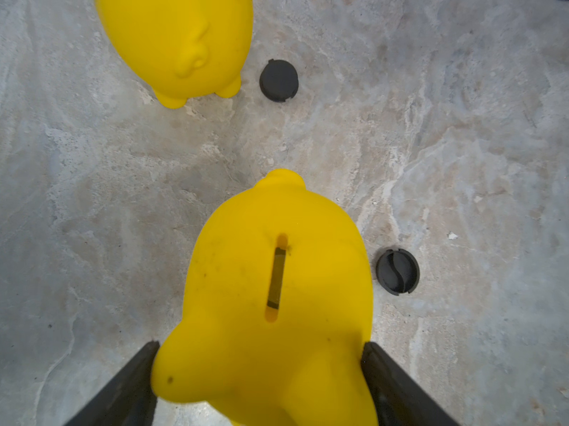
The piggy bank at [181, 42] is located 152 millimetres from the end effector's fingertips.
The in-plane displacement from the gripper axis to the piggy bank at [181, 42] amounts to 45 millimetres left and 109 millimetres up.
